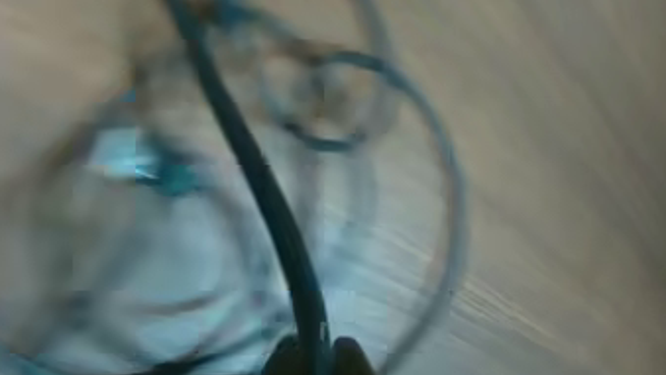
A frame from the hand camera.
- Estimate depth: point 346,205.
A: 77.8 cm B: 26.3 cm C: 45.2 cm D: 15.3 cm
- B
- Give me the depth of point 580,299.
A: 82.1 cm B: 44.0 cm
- B
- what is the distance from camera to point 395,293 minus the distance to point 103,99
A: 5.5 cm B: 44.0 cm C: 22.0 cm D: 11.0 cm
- D
